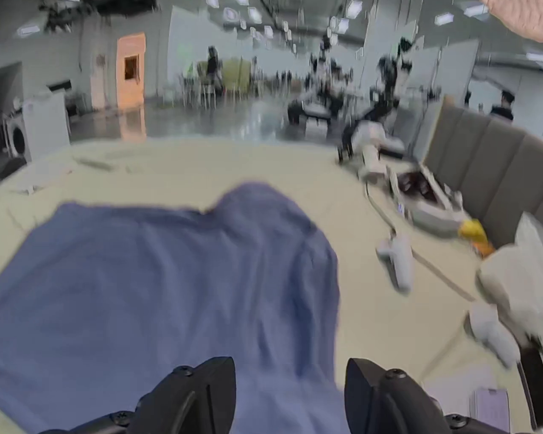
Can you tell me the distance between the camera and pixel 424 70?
264.8 centimetres

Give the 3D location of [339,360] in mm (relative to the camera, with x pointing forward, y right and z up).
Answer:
(239, 78, -168)

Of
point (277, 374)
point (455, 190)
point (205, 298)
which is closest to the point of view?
point (277, 374)

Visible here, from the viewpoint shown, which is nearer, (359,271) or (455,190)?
(359,271)

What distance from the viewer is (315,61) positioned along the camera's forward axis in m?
3.31

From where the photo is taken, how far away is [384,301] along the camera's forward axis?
321mm

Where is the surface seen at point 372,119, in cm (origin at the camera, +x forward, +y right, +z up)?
(238.0, 107.2, 110.6)

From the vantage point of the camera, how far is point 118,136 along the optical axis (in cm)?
306.3

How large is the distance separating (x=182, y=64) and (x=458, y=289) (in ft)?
23.76

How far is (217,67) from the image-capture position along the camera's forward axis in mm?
5543

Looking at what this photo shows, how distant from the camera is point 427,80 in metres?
2.57

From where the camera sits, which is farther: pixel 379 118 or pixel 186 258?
pixel 379 118

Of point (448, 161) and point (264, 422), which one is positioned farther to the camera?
point (448, 161)

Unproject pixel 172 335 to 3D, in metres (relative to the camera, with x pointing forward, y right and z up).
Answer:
(0.253, -0.124, -0.138)

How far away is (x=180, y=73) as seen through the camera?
5592 mm

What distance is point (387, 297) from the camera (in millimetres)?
329

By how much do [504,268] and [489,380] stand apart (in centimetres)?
25.3

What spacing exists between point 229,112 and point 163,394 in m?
4.80

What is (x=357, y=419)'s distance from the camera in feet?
0.23

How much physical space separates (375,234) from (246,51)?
258.28 inches

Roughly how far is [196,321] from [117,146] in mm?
965

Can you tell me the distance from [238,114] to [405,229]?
13.998ft

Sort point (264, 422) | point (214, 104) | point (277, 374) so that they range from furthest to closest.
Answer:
point (214, 104) → point (277, 374) → point (264, 422)
